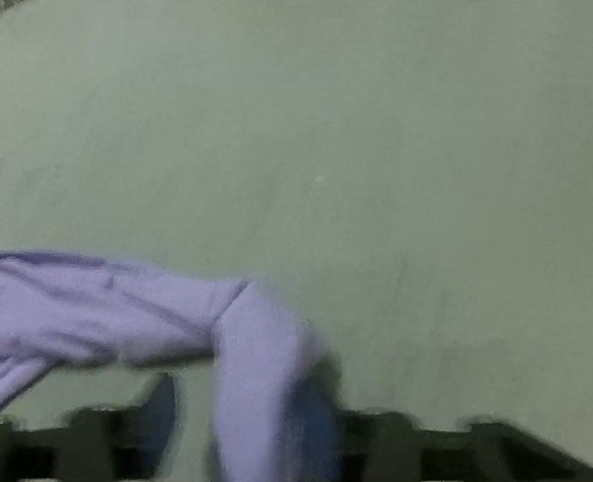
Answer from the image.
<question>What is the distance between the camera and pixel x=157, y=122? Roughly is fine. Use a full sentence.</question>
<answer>Along the camera's viewing axis, pixel x=157, y=122 is 36 cm out.</answer>
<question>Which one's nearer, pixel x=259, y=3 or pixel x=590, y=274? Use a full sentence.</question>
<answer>Checking pixel x=259, y=3 against pixel x=590, y=274, the one with less depth is pixel x=590, y=274.</answer>
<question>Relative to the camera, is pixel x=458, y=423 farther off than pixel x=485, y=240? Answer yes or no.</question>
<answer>No</answer>
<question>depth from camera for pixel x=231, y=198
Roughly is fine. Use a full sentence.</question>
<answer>The scene depth at pixel x=231, y=198 is 27 cm.</answer>
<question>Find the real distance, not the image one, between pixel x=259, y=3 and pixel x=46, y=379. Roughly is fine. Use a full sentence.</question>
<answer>The distance from pixel x=259, y=3 to pixel x=46, y=379 is 45 cm.</answer>
